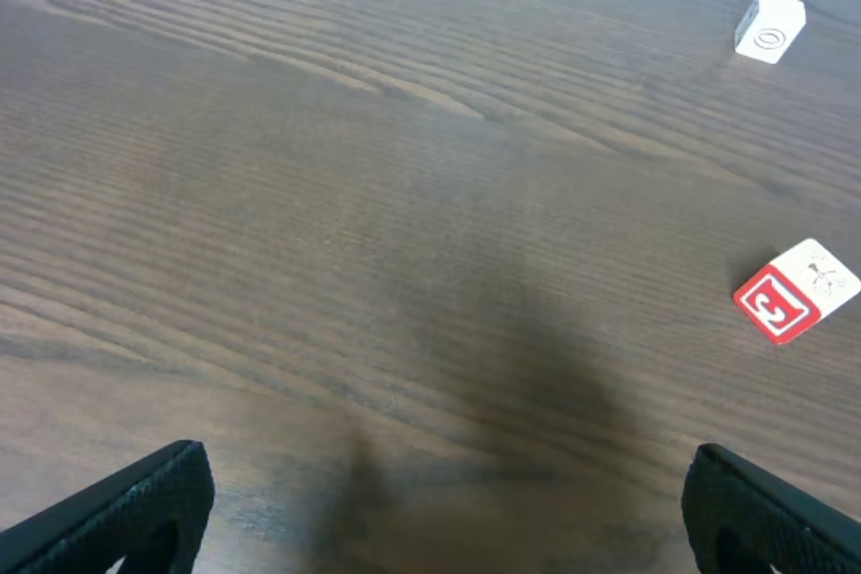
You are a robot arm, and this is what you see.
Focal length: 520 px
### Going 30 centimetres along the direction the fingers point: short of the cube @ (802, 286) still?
Nope.

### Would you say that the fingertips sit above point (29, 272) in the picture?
Nope.

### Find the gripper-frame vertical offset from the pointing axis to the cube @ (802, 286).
In gripper coordinates, the vertical correction needed to align with the cube @ (802, 286) is 2.0 centimetres down.

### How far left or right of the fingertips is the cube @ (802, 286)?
Centering the tool tip on the cube @ (802, 286) calls for a sideways translation of 14.9 centimetres right.

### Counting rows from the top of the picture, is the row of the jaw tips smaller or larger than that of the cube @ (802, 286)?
The row number is larger for the jaw tips.

